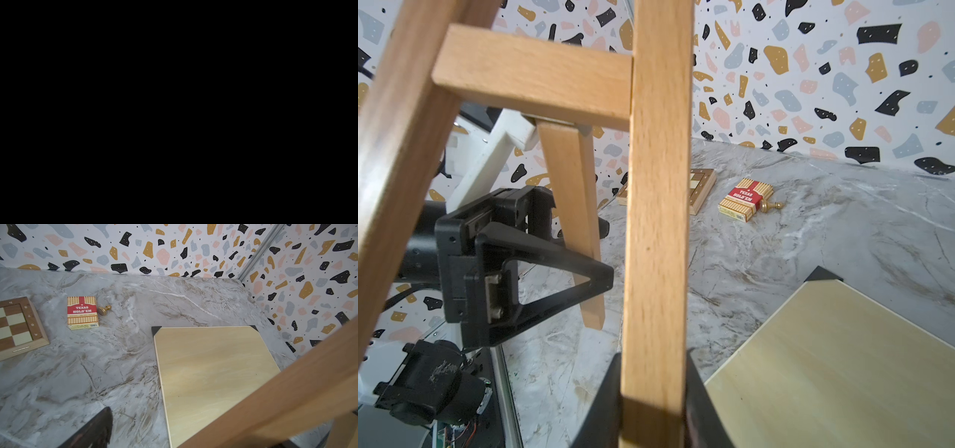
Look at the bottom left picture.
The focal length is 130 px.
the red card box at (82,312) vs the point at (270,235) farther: the point at (270,235)
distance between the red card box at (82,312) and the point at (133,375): 0.209 metres
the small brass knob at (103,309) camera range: 0.358 metres
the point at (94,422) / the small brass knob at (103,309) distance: 0.348 metres
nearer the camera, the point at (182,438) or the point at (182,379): the point at (182,438)
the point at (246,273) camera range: 0.720 metres
